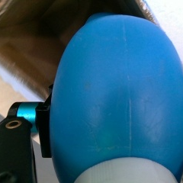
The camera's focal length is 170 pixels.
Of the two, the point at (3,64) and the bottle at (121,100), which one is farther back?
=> the point at (3,64)
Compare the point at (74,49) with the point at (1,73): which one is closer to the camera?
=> the point at (74,49)
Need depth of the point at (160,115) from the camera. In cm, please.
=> 6.3 centimetres
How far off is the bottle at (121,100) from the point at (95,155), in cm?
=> 2.3 centimetres
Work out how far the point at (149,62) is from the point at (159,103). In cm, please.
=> 1.7 centimetres
